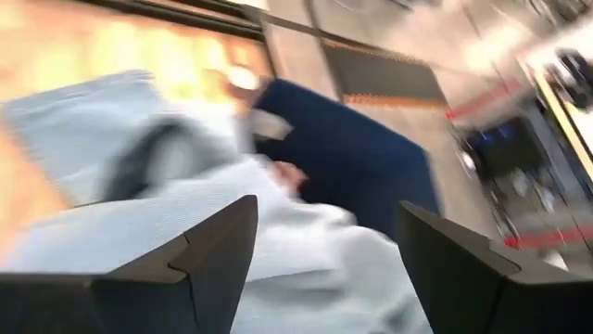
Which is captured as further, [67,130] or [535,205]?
[535,205]

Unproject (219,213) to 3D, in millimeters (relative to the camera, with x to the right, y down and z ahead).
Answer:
(-23, 14, 90)

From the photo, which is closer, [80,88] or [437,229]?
[437,229]

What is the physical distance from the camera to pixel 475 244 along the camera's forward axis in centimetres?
7.3

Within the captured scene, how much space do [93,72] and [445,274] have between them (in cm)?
55.2

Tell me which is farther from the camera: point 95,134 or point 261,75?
point 261,75

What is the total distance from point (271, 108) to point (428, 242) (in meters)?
0.25

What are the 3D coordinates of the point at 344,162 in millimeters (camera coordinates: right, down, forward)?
(68, -7, 413)

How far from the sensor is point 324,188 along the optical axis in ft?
1.52

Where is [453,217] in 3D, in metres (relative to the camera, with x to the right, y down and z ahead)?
(1.337, 0.417, 2.522)

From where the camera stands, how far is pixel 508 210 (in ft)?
9.80

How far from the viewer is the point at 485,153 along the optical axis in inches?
119.05

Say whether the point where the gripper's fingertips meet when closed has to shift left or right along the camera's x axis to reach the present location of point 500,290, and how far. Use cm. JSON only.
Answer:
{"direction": "right", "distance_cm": 3.0}

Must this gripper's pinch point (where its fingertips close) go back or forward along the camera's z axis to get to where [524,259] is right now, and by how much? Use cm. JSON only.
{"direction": "back", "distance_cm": 4.3}

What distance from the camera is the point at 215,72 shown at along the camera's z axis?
598 millimetres

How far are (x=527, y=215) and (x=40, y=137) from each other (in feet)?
11.86

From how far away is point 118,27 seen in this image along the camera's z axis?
0.52 meters

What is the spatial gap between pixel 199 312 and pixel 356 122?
1.020 feet

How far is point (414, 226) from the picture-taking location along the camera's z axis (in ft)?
0.30

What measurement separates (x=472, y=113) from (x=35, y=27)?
11.338ft

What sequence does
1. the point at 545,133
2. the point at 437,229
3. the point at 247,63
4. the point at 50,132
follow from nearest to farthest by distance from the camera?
1. the point at 437,229
2. the point at 50,132
3. the point at 247,63
4. the point at 545,133

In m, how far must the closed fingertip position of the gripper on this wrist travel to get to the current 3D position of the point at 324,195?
0.37

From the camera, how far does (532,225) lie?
2859mm

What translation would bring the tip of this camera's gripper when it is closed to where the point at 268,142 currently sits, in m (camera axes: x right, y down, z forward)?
(-0.042, -0.049, 0.251)

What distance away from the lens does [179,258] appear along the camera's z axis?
0.06 m

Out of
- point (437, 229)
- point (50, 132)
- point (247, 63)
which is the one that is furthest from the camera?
point (247, 63)

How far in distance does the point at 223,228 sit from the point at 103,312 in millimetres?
44
